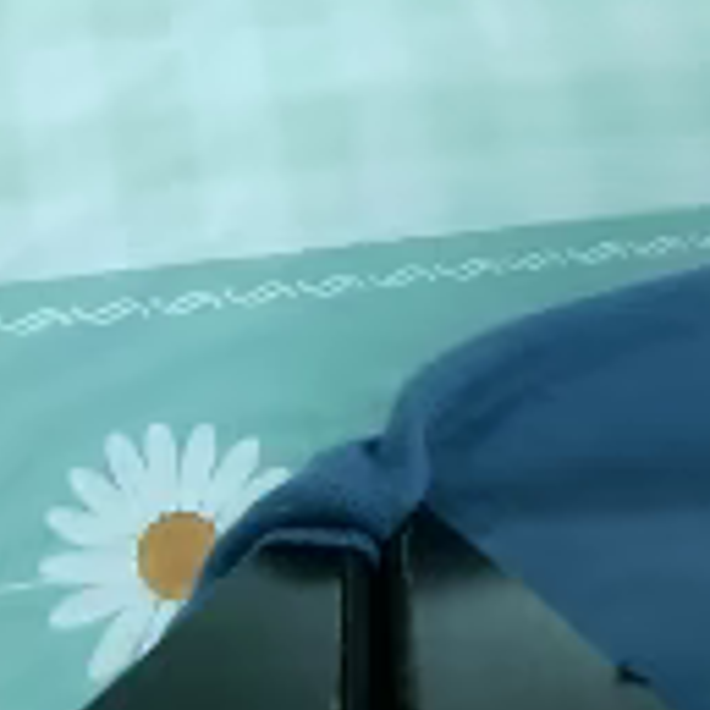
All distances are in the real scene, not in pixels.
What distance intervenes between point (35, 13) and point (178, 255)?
135mm

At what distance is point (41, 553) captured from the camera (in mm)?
563

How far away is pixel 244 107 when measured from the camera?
0.63 metres

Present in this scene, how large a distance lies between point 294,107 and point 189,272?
9.9 centimetres

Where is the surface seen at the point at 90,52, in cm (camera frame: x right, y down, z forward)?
(-12.4, -14.3, 62.3)

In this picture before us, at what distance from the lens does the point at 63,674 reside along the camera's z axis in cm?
55.3

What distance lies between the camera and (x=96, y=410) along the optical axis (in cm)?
58.2

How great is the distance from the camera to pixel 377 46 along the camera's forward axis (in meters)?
0.66

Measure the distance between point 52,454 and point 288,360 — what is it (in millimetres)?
113

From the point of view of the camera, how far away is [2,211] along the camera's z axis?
23.45 inches

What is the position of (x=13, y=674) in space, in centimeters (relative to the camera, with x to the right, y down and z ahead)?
(-14.0, 13.2, 55.0)

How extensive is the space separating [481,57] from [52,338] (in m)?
0.26

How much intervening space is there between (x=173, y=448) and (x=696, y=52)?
347mm

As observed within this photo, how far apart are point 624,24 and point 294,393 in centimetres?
26.9

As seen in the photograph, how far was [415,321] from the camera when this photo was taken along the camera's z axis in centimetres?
62.4

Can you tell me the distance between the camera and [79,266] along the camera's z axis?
597 millimetres

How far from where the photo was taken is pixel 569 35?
2.235 feet

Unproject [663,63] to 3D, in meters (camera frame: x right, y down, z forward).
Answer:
(0.162, -0.153, 0.688)
